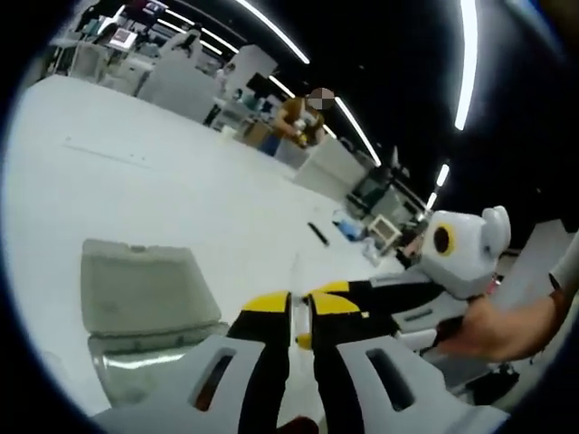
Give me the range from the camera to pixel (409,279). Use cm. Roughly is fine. 15
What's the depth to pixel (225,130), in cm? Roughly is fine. 86
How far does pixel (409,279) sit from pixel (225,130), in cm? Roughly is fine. 96
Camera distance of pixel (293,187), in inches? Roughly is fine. 42
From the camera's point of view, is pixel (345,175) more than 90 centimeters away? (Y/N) Y
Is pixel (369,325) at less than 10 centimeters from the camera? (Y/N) Y
